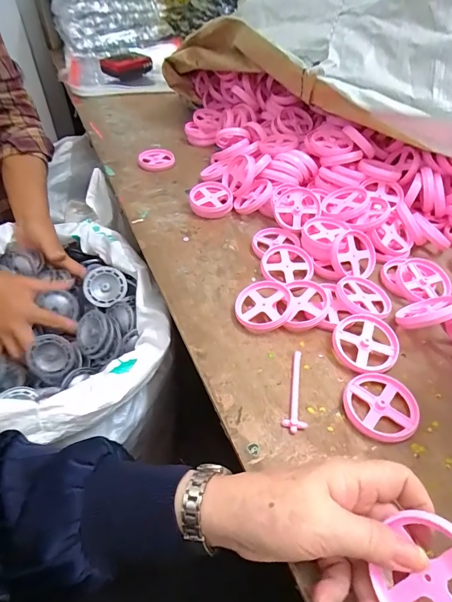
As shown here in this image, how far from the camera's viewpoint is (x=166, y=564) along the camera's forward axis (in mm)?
397

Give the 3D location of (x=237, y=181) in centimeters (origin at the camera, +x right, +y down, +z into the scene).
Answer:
(1.7, -18.7, 57.0)

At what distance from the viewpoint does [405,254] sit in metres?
0.49

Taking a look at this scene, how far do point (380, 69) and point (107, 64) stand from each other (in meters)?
0.85

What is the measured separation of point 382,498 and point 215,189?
0.46 meters

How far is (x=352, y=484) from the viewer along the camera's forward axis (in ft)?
0.74

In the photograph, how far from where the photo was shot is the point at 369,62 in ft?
1.83

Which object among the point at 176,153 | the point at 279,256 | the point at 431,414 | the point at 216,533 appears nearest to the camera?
the point at 216,533

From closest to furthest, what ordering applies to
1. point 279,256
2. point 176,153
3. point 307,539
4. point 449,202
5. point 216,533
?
point 307,539, point 216,533, point 279,256, point 449,202, point 176,153

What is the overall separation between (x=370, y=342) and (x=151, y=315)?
263 millimetres

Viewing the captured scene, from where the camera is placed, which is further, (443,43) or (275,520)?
(443,43)

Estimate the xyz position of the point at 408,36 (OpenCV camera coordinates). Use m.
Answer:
(0.256, -0.370, 0.511)

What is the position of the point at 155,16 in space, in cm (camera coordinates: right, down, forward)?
(-22.1, -89.4, 114.6)

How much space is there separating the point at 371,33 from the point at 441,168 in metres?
0.23

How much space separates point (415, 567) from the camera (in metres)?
0.21

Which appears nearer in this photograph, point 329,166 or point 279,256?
point 279,256

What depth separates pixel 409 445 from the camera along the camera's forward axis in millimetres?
317

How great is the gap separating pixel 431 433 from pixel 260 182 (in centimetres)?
39.6

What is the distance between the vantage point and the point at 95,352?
47.4cm

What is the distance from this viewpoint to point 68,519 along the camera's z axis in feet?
0.82

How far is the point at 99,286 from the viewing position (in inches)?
20.19

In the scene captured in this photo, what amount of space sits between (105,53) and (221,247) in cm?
89.6
